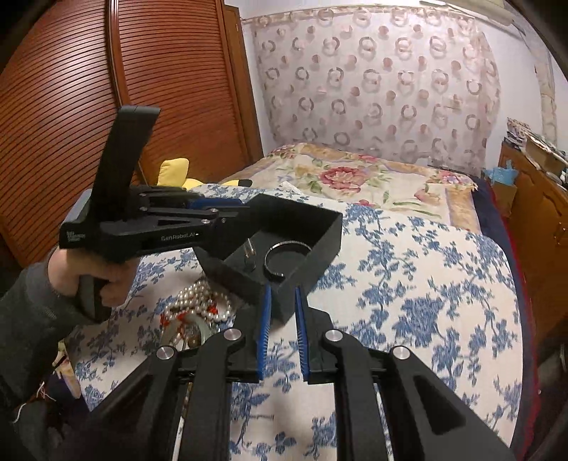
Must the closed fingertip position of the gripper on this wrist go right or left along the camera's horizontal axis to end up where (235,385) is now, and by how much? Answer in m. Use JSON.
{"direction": "left", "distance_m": 0.043}

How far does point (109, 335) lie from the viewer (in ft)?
0.66

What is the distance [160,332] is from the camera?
20.9cm

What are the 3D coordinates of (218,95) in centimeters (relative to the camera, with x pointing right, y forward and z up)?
(-37.1, 101.7, 82.6)

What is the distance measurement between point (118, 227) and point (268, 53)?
236.2 cm

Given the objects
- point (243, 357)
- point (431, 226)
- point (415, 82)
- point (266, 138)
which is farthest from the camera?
point (266, 138)

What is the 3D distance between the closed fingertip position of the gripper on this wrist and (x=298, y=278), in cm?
6.8

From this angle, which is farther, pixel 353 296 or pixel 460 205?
pixel 460 205

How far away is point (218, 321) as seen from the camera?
21.3 cm

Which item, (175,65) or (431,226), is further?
(175,65)

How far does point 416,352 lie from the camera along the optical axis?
0.512ft

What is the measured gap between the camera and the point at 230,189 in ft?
1.56

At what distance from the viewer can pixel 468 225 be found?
655 millimetres

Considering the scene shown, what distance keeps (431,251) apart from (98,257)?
0.36 m

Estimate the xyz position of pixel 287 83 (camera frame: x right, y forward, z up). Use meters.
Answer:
(0.045, 1.746, 1.533)

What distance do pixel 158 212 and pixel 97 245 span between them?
0.05 m

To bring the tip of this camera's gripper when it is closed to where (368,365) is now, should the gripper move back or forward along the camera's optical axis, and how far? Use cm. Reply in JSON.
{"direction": "back", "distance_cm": 6.9}

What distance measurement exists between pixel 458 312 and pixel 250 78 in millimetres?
2400

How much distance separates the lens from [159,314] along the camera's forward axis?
0.23 metres

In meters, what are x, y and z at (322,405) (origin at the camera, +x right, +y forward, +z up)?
(0.033, 0.138, -0.135)

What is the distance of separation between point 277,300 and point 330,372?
0.12 metres

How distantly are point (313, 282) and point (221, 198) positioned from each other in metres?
0.14

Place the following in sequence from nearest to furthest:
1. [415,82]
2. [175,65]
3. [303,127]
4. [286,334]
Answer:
1. [286,334]
2. [175,65]
3. [415,82]
4. [303,127]

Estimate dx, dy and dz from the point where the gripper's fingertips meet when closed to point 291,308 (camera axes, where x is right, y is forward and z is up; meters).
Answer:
(0.007, 0.076, -0.031)

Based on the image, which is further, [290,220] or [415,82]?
[415,82]

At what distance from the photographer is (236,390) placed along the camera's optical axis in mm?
156

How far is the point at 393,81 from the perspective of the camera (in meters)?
1.31
